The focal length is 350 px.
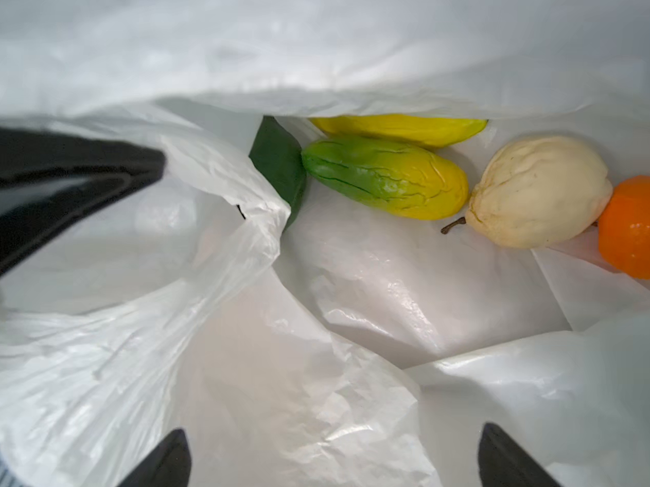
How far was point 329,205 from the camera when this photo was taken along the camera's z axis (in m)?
0.297

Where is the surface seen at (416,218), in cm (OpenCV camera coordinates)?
(6.9, -1.7, 25.9)

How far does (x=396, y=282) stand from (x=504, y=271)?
8.0 centimetres

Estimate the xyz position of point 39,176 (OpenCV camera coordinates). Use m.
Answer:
(-0.077, -0.017, 0.094)

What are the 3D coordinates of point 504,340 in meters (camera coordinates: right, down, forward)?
(0.132, 0.067, 0.256)

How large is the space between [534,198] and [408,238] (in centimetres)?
9.3

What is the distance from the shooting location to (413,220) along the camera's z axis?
280 mm

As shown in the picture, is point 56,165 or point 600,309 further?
point 600,309

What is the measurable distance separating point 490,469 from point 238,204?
0.110 m

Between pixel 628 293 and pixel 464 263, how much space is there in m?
0.110

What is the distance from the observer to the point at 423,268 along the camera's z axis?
274 millimetres

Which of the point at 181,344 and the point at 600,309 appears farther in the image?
the point at 600,309

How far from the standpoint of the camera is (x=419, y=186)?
0.242m

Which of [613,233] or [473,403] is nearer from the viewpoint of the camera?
[613,233]

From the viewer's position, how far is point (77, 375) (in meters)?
0.121

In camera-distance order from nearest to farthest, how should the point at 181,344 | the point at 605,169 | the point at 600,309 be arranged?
the point at 181,344 < the point at 605,169 < the point at 600,309

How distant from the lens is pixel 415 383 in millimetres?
263

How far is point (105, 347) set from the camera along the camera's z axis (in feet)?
0.401

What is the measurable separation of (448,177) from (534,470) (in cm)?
19.4

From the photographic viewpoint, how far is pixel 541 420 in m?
0.244

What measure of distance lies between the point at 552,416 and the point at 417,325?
0.107 metres

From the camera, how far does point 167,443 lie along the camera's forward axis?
84mm

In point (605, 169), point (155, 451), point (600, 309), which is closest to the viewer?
point (155, 451)
